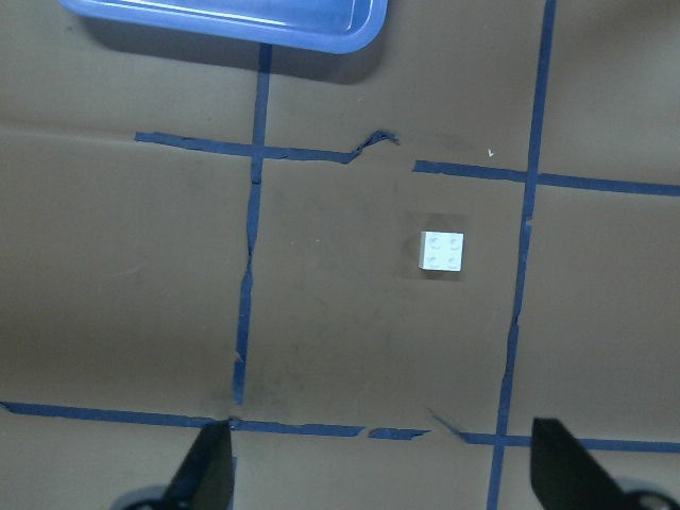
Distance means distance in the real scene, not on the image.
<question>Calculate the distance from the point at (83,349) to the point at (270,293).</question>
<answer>Close to 6.5 in.</answer>
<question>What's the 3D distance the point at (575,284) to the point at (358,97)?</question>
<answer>Looks like 10.0 in.</answer>
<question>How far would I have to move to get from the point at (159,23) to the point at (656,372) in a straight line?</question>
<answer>roughly 20.5 in</answer>
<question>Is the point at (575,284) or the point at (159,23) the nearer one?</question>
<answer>The point at (159,23), I think.</answer>
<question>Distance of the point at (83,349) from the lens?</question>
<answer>Estimated at 16.5 in.</answer>
